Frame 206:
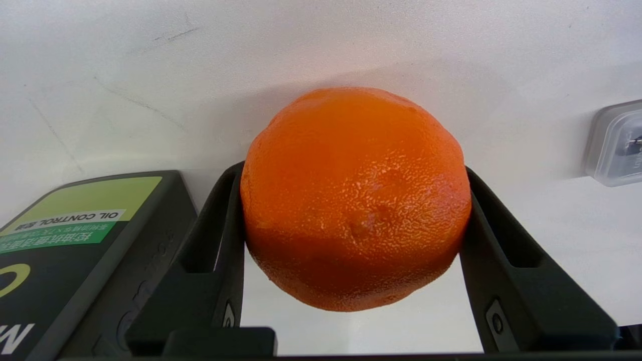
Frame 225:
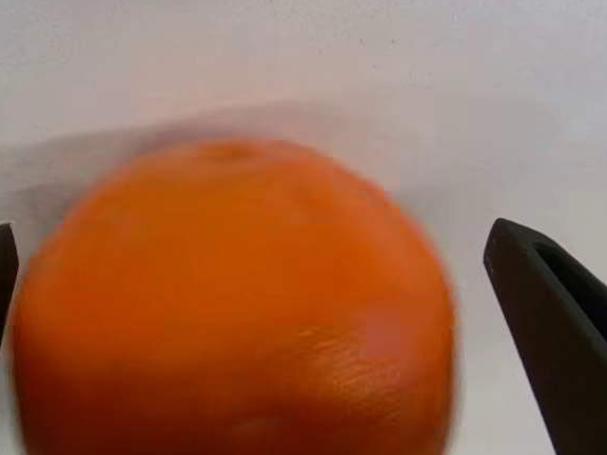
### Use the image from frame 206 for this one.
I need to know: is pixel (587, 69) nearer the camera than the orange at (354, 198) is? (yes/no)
No

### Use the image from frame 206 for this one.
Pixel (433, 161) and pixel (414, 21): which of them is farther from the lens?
Pixel (414, 21)

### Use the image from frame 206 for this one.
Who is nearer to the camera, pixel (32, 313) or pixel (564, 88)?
Pixel (32, 313)

